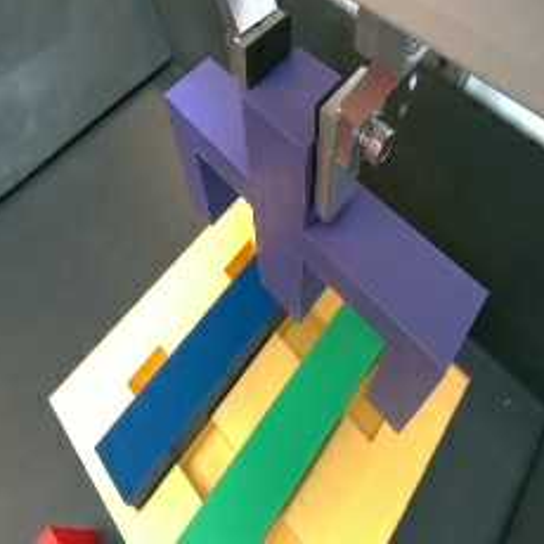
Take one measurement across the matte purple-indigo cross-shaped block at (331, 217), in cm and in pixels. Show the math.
Physical span ≈ 16.0 cm
Endpoints: (203, 65), (450, 358)
Span in pixels = √((450 − 203)² + (358 − 65)²) = 383 px
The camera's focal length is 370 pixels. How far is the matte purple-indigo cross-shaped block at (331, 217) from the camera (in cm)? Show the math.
Depth = focal length × physical span / span in pixels = 370 × 16.0 / 383 = 15.5 cm
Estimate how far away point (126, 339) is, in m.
0.299
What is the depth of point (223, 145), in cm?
17.5
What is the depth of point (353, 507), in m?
0.251
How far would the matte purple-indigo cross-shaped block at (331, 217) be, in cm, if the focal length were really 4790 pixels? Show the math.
Depth = focal length × physical span / span in pixels = 4790 × 16.0 / 383 = 200.1 cm
